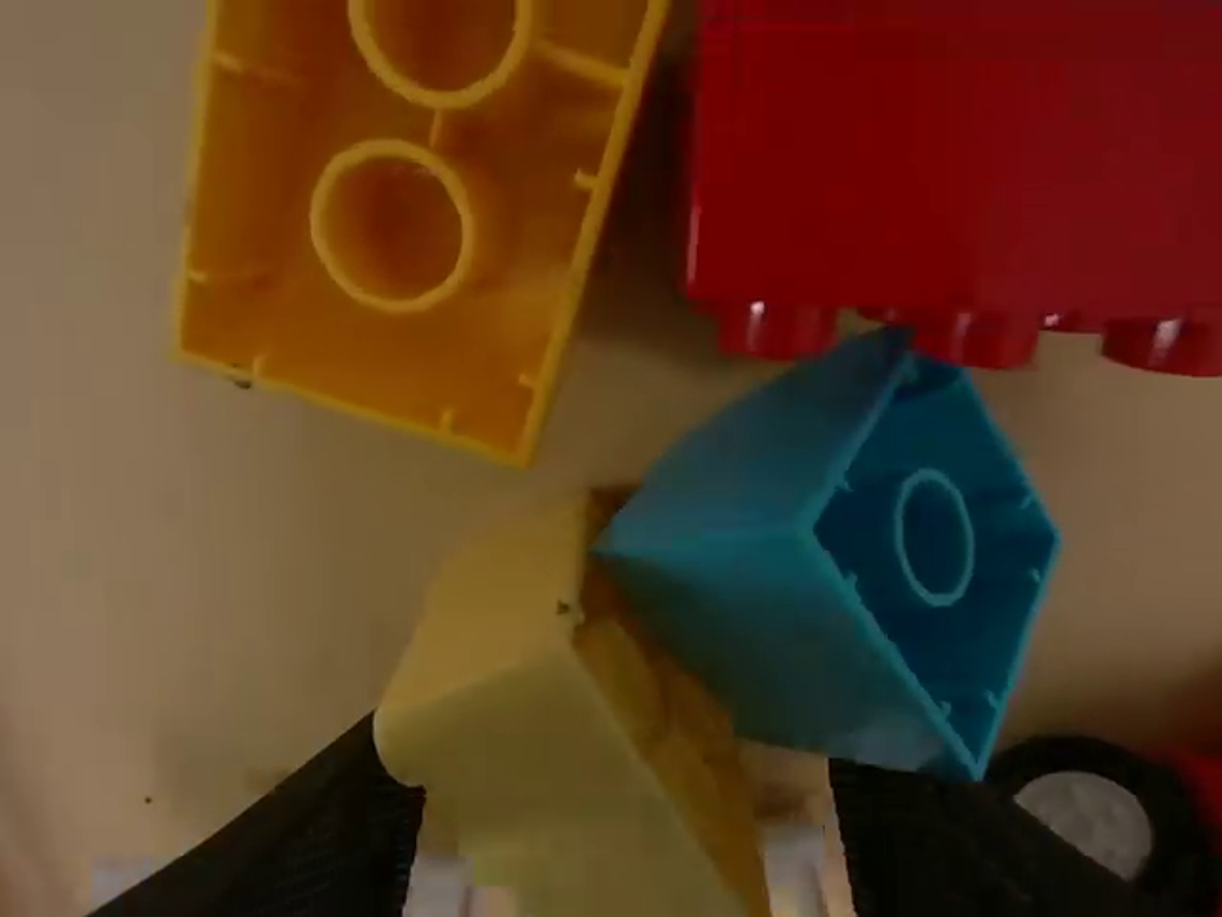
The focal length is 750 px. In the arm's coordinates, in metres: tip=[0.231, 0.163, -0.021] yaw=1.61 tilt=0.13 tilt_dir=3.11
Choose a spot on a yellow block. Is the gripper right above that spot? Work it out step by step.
Yellow block: at (575, 763)
Spot straight below the gripper: (631, 736)
Gap right in the image ≈ -0.005 m
Gap up in the image ≈ 0.018 m (measured in the arm's xy plane; from this camera angle, the point appears below the landing spot)
Image right, in the arm's axes = (cos(yaw), sin(yaw)) = (cos(1.61), sin(1.61)) = (-0.039, 0.999)
Image up, in the arm's axes = (-sin(yaw), cos(yaw)) = (-0.999, -0.039)
Move = gap right × image right + gap up × image up = -0.005 × (-0.039, 0.999) + 0.018 × (-0.999, -0.039) = (-0.018, -0.006) m
New position = tip + move = (0.231, 0.163) + (-0.018, -0.006) = (0.213, 0.157) m
Length of the move = √((-0.018)² + (-0.006)²) = 0.019 m
Lined up (within 0.02 m)? 0.019 < 0.02, so yes
